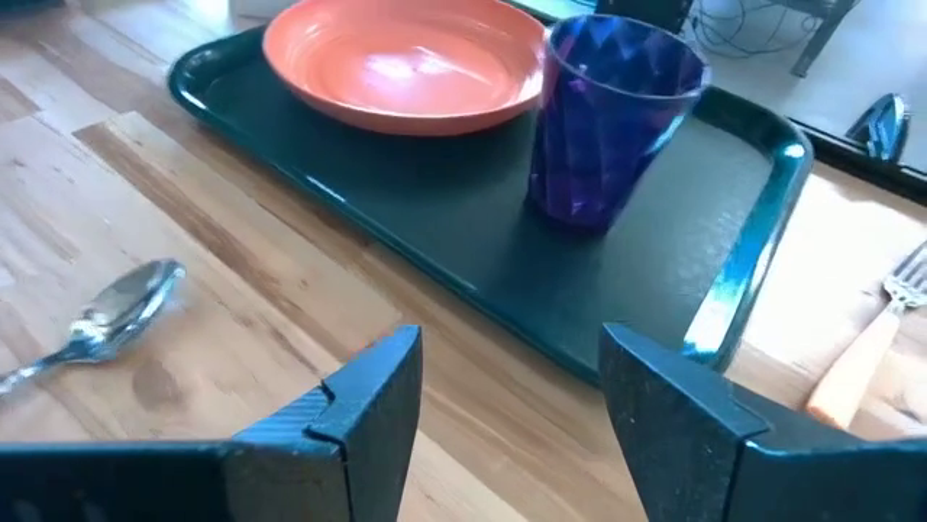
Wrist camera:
(1) pointing at the plate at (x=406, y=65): required horizontal and vertical move
Answer in inches. Count right and down as positive.
Solution: (-3, -3)
(2) How far from the camera would you say the plate is? Answer in inches.
Solution: 17
(3) Fingertips to the cup, what's the distance? Answer in inches.
Solution: 7
